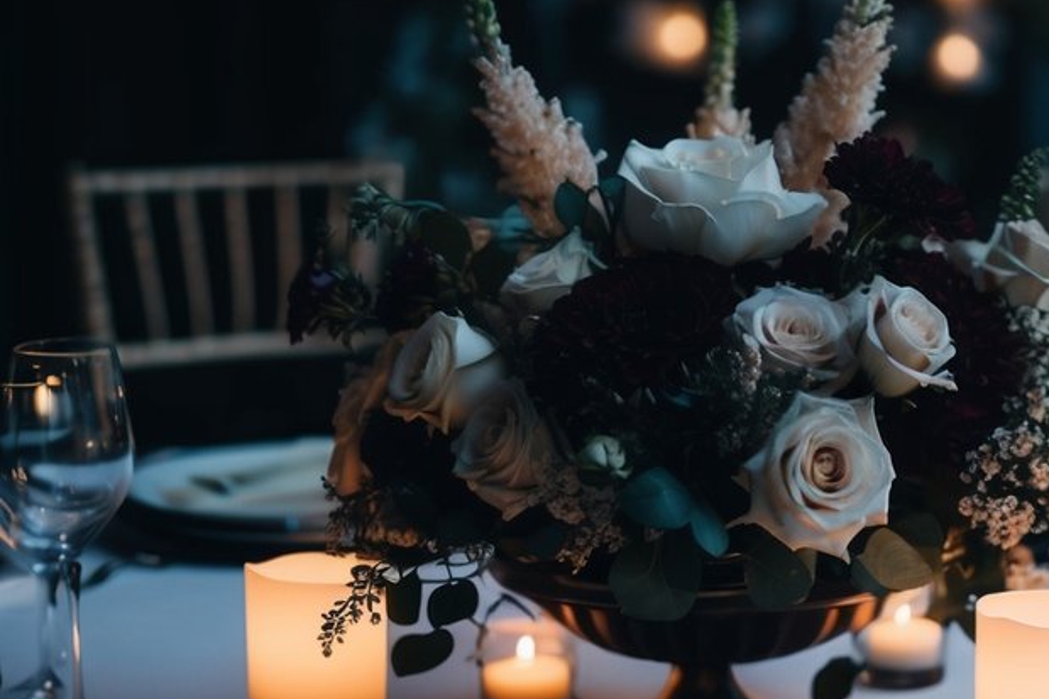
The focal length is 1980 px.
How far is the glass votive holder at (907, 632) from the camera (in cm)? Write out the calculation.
Edges: (902, 593), (902, 691)
Physical span ≈ 6.5 cm
Span in pixels = 691 - 593 = 98 px
Depth = focal length × physical span / span in pixels = 1980 × 6.5 / 98 = 131.3 cm
